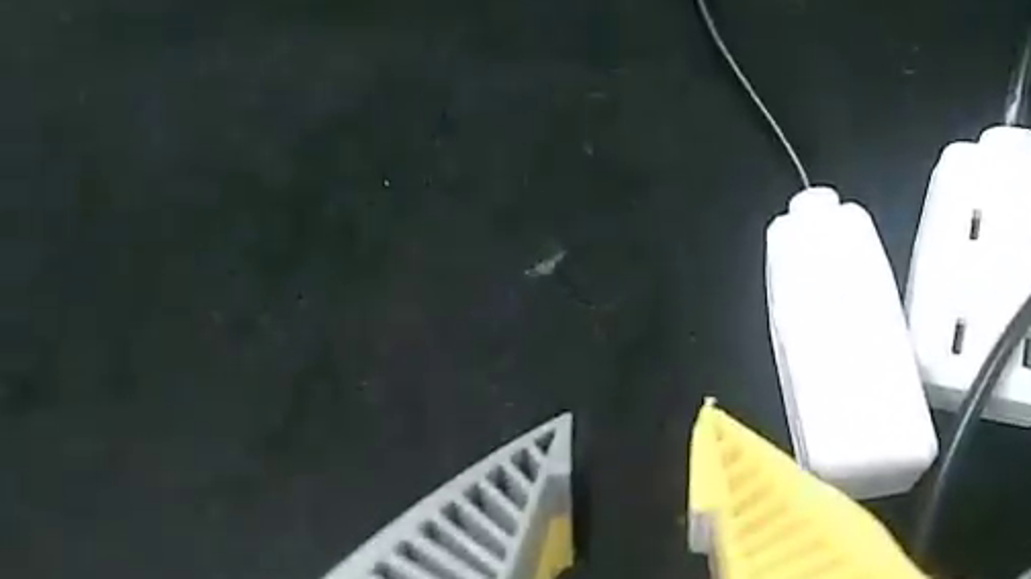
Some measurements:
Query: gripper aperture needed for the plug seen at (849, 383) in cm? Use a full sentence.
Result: Edge to edge, the plug seen at (849, 383) spans 2.2 centimeters.
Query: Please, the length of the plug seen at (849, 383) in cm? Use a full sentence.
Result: The true length of the plug seen at (849, 383), not its pixel size, is 5.3 centimeters.
